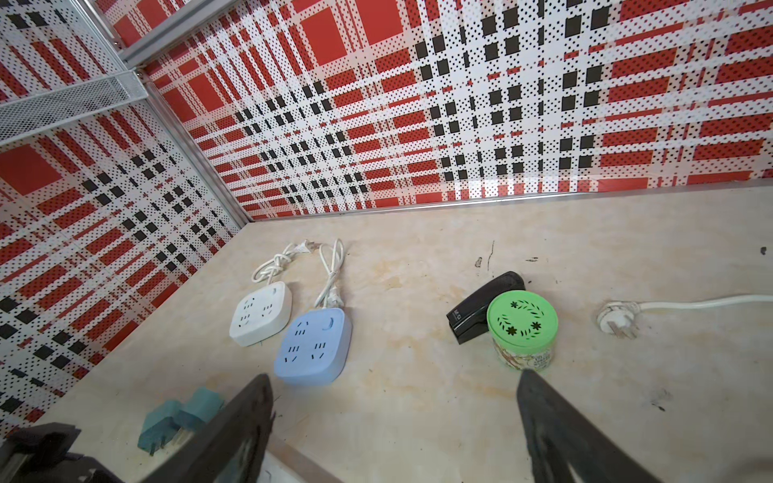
Which way, leftward or rightward in the camera's view, must the green-lidded jar be slid to knock into the white socket cube located at 258,313? leftward
Is a small leftward camera yaw a good way to centre the white socket cube located at 258,313? yes
After a top-bottom mirror of this image, would the green-lidded jar sit in the left or right half? right
If a sonar at the camera pinged, whose echo would come back last, the white socket cube located at 258,313 or the green-lidded jar? the white socket cube
